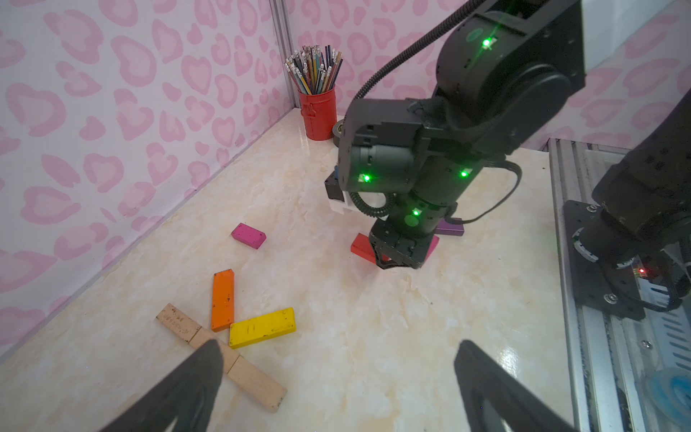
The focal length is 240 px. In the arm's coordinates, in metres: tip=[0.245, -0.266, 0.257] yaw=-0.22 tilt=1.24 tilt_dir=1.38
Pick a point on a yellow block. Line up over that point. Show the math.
Yellow block: pixel (274, 324)
Spot straight below the gripper: (358, 424)
Error right in the picture ≈ -0.111 m
Error up in the picture ≈ 0.102 m
Picture right, in the arm's axes = (cos(yaw), sin(yaw)) = (cos(-0.22), sin(-0.22)) = (0.976, -0.218)
Picture up, in the arm's axes = (-sin(yaw), cos(yaw)) = (0.218, 0.976)
Move = error right × picture right + error up × picture up = -0.111 × (0.976, -0.218) + 0.102 × (0.218, 0.976) = (-0.086, 0.124) m
Target = tip + move = (0.245, -0.266) + (-0.086, 0.124) = (0.159, -0.142) m
Distance to move = √((-0.086)² + 0.124²) = 0.151 m
Lined up before the move (within 0.02 m)? 0.151 ≥ 0.02, so no
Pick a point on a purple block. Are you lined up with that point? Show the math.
Purple block: pixel (245, 234)
Spot straight below the gripper: (358, 424)
Error right in the picture ≈ -0.193 m
Error up in the picture ≈ 0.258 m
Picture right, in the arm's axes = (cos(yaw), sin(yaw)) = (cos(-0.22), sin(-0.22)) = (0.976, -0.218)
Picture up, in the arm's axes = (-sin(yaw), cos(yaw)) = (0.218, 0.976)
Move = error right × picture right + error up × picture up = -0.193 × (0.976, -0.218) + 0.258 × (0.218, 0.976) = (-0.132, 0.294) m
Target = tip + move = (0.245, -0.266) + (-0.132, 0.294) = (0.113, 0.028) m
Distance to move = √((-0.132)² + 0.294²) = 0.322 m
Lined up (within 0.02 m)? 0.322 ≥ 0.02, so no
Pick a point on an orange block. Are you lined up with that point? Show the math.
Orange block: pixel (224, 278)
Spot straight below the gripper: (358, 424)
Error right in the picture ≈ -0.207 m
Error up in the picture ≈ 0.175 m
Picture right, in the arm's axes = (cos(yaw), sin(yaw)) = (cos(-0.22), sin(-0.22)) = (0.976, -0.218)
Picture up, in the arm's axes = (-sin(yaw), cos(yaw)) = (0.218, 0.976)
Move = error right × picture right + error up × picture up = -0.207 × (0.976, -0.218) + 0.175 × (0.218, 0.976) = (-0.164, 0.216) m
Target = tip + move = (0.245, -0.266) + (-0.164, 0.216) = (0.081, -0.050) m
Distance to move = √((-0.164)² + 0.216²) = 0.271 m
Lined up (within 0.02 m)? 0.271 ≥ 0.02, so no
